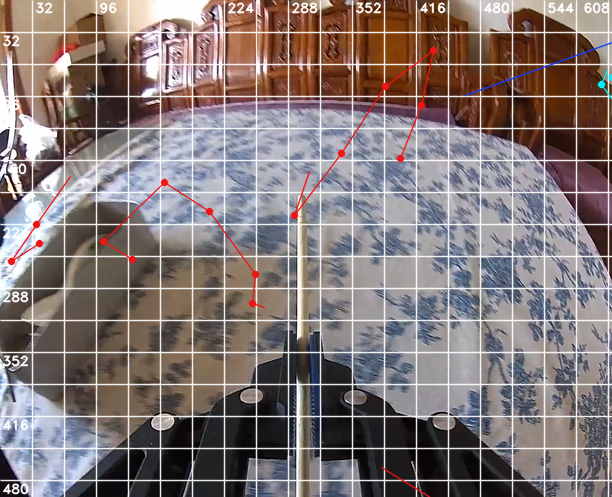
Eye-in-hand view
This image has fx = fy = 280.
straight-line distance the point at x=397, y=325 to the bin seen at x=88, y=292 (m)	0.25
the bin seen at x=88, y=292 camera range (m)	0.18
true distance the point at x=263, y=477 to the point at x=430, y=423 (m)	0.12
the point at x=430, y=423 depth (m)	0.06
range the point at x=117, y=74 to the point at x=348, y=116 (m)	1.95
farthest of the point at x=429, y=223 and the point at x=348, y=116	point at x=348, y=116
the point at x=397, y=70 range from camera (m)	1.00
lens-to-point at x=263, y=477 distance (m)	0.12
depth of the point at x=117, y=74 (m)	1.43
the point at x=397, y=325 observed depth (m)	0.19
